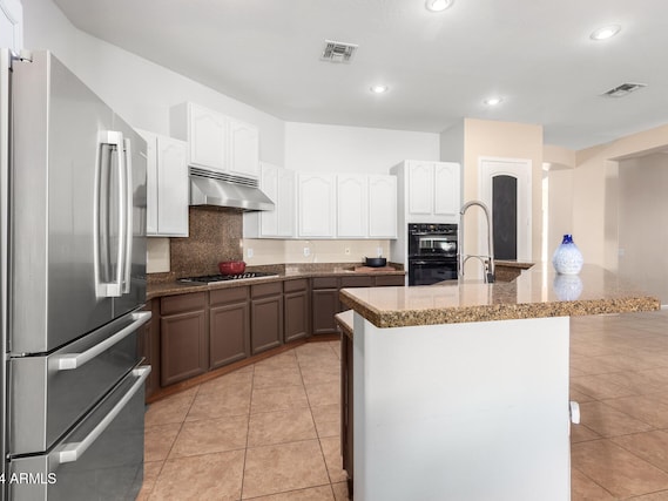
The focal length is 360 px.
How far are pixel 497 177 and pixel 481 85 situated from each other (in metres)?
1.55

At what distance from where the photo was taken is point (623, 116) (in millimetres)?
4733

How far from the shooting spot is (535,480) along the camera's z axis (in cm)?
124

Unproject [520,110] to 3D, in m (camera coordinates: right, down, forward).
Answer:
(2.42, -1.81, 4.57)

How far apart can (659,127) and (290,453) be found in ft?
21.7

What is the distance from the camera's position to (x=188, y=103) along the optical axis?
3465 millimetres

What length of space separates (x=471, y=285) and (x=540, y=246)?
15.0 feet

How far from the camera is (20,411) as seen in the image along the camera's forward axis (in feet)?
3.68

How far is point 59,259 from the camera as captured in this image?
1167mm

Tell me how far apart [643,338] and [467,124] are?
365cm

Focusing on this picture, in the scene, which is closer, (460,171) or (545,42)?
(545,42)

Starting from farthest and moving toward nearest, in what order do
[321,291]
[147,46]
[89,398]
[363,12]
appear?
[321,291] → [147,46] → [363,12] → [89,398]

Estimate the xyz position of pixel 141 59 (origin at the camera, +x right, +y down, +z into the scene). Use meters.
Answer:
(-1.79, -1.78, 3.44)

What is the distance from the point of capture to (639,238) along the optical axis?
6492mm

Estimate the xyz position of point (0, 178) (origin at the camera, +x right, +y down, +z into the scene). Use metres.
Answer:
(-0.97, -0.21, 1.09)

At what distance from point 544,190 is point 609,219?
1569mm

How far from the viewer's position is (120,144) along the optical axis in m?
1.45

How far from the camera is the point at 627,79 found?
11.9 ft

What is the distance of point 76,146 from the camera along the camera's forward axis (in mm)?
1255

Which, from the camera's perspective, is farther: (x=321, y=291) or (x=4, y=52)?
(x=321, y=291)

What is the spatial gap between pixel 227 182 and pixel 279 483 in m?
2.86

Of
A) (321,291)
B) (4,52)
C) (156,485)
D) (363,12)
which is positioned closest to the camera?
(4,52)

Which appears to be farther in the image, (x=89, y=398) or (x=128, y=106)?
(x=128, y=106)
